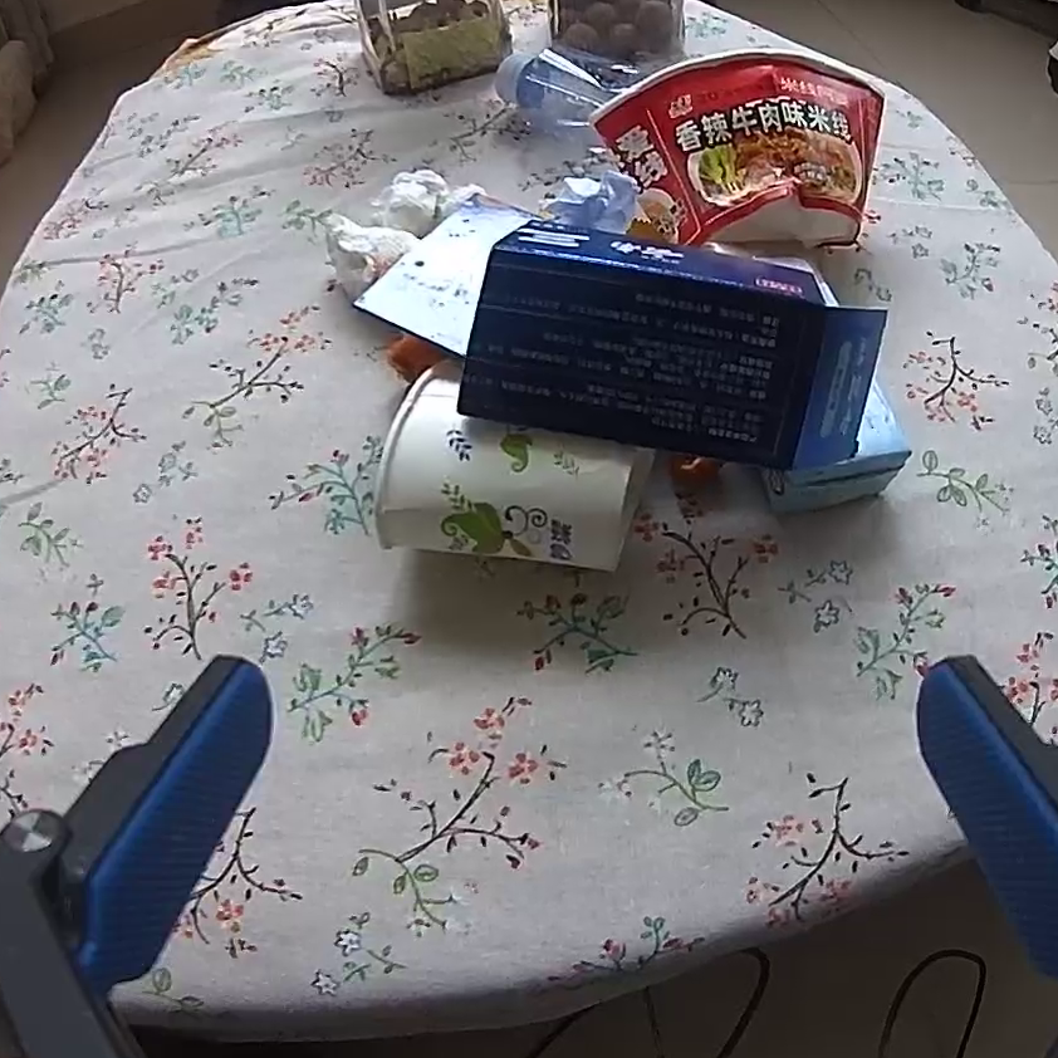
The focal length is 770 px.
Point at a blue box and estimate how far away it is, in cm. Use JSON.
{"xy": [698, 351], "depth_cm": 23.1}
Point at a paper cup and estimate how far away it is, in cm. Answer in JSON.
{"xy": [460, 481], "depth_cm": 24.6}
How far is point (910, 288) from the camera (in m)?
0.362
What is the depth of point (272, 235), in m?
0.386
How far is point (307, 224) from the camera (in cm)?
39.0
